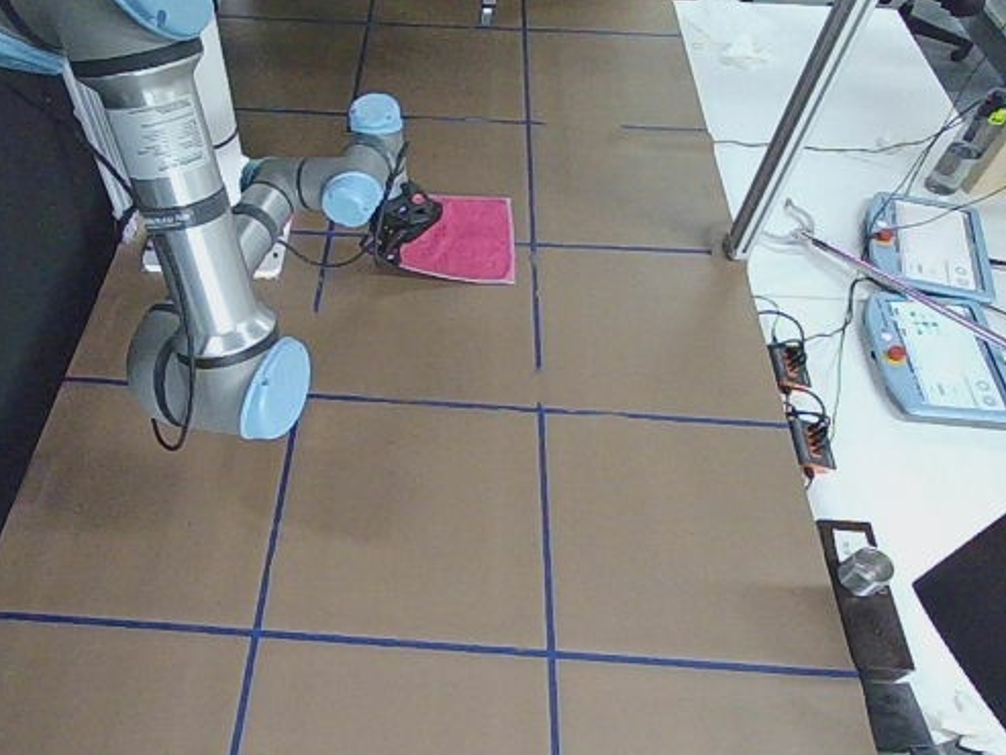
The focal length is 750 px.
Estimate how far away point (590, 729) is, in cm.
95.1
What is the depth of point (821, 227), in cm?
163.7
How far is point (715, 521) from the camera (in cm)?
111.9
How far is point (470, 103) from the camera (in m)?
1.740
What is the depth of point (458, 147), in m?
1.636
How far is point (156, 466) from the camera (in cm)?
117.0
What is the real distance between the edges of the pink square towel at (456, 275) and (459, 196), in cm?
20.8
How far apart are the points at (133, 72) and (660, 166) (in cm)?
128.0
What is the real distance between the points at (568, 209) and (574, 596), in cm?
82.7
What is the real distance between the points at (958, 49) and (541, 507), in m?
3.760
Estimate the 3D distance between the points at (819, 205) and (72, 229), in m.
1.597
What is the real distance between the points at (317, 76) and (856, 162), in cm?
129.2
